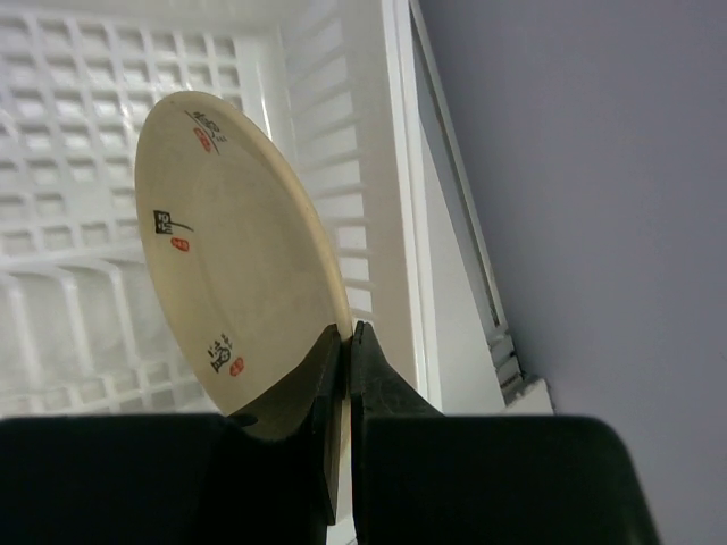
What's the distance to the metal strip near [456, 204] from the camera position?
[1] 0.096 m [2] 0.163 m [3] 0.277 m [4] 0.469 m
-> 4
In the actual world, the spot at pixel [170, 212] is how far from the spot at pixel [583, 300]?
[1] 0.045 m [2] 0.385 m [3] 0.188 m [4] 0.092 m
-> 2
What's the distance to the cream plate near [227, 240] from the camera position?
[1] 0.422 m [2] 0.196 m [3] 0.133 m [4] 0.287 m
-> 2
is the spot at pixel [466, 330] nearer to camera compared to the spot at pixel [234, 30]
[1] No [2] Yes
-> 1
